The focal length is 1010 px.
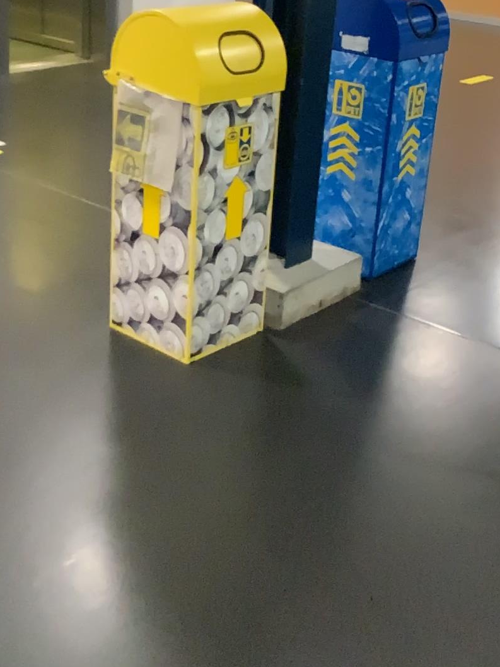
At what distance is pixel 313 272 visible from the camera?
3.71 metres

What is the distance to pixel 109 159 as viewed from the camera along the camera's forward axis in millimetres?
3146

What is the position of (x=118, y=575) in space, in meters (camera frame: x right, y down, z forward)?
(-0.28, 0.52, 2.27)

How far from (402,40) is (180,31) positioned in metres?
1.04

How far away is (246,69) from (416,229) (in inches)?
57.4

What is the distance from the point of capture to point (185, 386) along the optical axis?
304cm

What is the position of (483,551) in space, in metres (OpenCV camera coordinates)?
(0.54, 0.50, 2.42)

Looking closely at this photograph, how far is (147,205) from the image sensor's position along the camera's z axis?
304cm

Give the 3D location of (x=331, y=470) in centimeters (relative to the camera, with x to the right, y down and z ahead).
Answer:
(21, 35, 268)

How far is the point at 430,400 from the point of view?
3045 mm

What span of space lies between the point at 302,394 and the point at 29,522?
37.4 inches

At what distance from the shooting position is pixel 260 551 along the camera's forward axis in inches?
93.4

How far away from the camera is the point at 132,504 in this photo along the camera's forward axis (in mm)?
2501

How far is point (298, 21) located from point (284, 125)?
35cm

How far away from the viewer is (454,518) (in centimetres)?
253

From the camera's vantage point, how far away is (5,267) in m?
3.72
